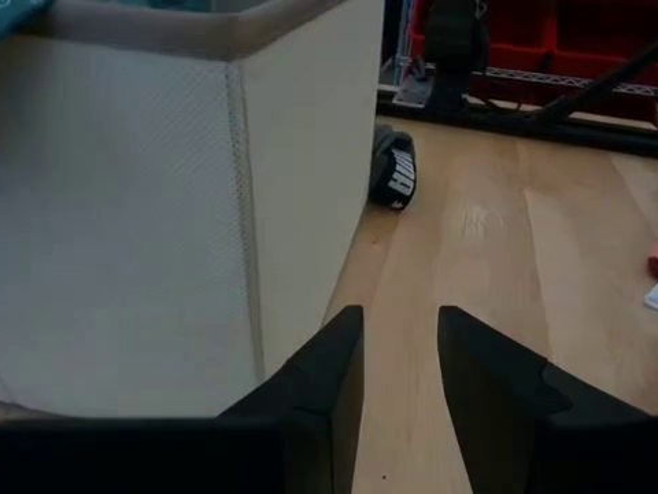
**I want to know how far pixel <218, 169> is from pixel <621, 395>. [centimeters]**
About 27.3 centimetres

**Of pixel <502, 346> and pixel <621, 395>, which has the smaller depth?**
Pixel <502, 346>

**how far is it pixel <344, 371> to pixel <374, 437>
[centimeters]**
About 18.6 centimetres

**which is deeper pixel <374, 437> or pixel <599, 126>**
Pixel <599, 126>

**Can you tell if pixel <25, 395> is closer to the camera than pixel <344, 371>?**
No

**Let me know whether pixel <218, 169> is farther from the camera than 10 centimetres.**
Yes

